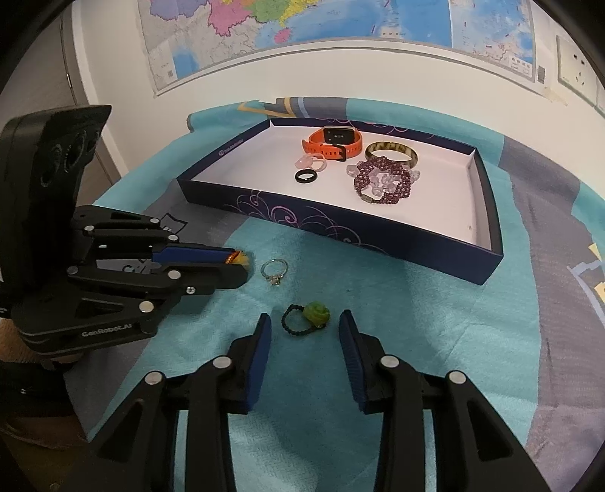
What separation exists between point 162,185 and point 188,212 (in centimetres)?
12.1

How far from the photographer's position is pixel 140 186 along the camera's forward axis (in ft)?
1.003

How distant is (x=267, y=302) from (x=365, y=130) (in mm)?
249

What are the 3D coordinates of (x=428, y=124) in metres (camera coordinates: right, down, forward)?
(0.183, -0.201, 0.261)

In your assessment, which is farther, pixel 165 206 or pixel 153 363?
pixel 165 206

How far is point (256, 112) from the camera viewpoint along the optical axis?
1.284 ft

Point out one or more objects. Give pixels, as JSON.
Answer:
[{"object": "black cord", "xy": [306, 317]}, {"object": "map", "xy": [303, 31]}]

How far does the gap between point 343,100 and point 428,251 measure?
0.311 meters

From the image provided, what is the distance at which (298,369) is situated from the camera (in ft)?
0.372

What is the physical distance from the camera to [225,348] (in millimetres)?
125

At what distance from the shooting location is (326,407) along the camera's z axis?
9.8 centimetres

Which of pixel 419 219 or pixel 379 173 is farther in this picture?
pixel 379 173

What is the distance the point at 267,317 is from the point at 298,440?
66 millimetres

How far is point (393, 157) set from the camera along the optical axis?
0.786 ft

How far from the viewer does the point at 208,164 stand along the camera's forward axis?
24.4 centimetres

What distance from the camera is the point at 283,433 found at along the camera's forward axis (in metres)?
0.091

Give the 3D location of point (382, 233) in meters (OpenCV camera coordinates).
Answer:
(0.049, -0.018, 0.139)

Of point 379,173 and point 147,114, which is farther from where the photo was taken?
point 147,114
